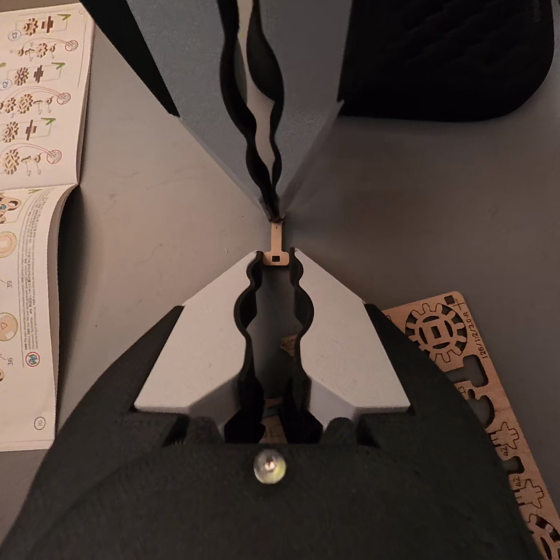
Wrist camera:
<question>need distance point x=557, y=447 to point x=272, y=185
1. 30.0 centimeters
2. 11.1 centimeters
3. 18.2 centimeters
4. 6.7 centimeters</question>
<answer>3</answer>
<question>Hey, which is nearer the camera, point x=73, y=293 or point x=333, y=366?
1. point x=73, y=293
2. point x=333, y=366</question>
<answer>2</answer>
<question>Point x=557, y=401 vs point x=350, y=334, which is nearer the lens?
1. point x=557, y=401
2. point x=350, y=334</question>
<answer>2</answer>
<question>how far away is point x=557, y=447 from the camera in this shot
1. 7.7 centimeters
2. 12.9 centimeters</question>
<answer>2</answer>
